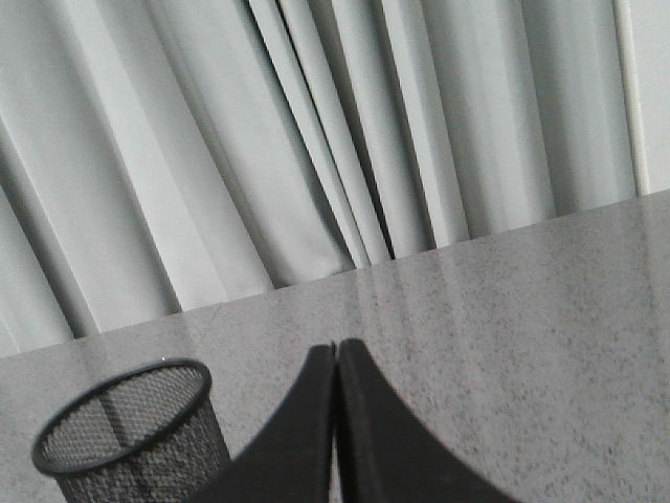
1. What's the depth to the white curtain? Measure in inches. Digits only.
25.3
